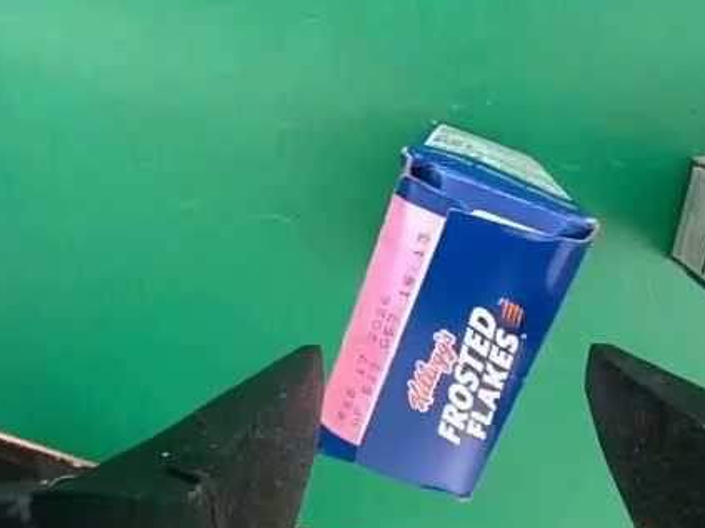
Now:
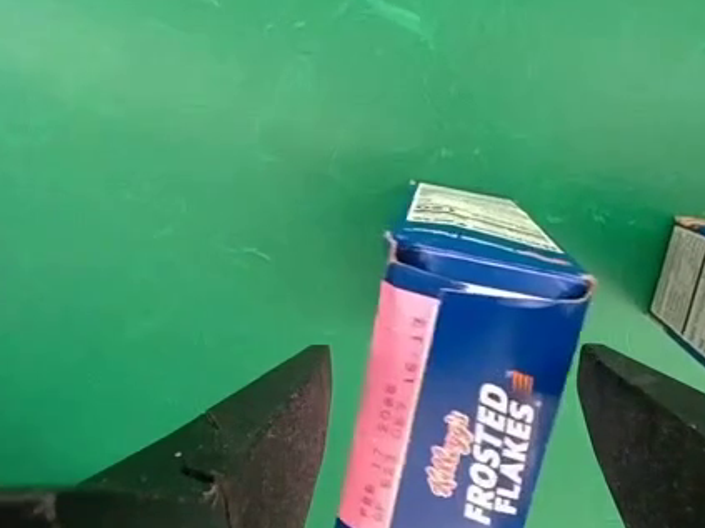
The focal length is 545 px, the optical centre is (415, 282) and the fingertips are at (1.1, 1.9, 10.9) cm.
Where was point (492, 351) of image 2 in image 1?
[489, 278]
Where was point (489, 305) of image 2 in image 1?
[493, 231]
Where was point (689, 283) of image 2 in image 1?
out of view
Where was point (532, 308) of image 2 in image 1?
[534, 241]
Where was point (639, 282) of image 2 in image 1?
[658, 227]
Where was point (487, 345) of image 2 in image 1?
[485, 272]
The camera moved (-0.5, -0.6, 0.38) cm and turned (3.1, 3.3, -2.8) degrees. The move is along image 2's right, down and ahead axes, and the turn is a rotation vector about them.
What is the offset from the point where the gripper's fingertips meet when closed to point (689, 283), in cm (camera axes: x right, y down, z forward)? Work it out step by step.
In image 1: out of view, so can't triangulate
Depth by eye ≈ 18.8 cm
Right of the camera = (x - centre x) · depth / focal length = (689 - 415) · 18.8 / 545 = 9.5 cm
Down from the camera = (y - centre y) · depth / focal length = (283 - 282) · 18.8 / 545 = 0.0 cm
Offset = (right, down, depth) - fingertips = (9.5, 0.0, 18.8) - (1.1, 1.9, 10.9) = (8.4, -1.9, 7.9) cm
If I closed now, would that point be between the fingertips? no
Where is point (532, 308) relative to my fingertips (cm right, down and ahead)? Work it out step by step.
In image 1: (534, 241)
Lens distortion: small
Corrected for the turn = (534, 241) rotated by (-3.1, -3.3, 2.8) degrees = (502, 276)
Parallax in y = 276 - 308 = -32 px
Pixels from centre = 276 - 282 = -6 px
Depth = (focal length · move down - pixels from centre · move ahead) / parallax = (545 · (-0.6) - (-6) · 0.38) / (-32) = (-327 - (-2.28)) / (-32) = -324.72 / (-32) = 10.1 cm
Right of the camera = (x - centre x) · depth / focal length = (532 - 415) · 10.1 / 545 = 2.2 cm
Down from the camera = (y - centre y) · depth / focal length = (308 - 282) · 10.1 / 545 = 0.5 cm
Offset = (right, down, depth) - fingertips = (2.2, 0.5, 10.1) - (1.1, 1.9, 10.9) = (1.1, -1.4, -0.8) cm
If I closed now, would that point be between the fingertips? maybe
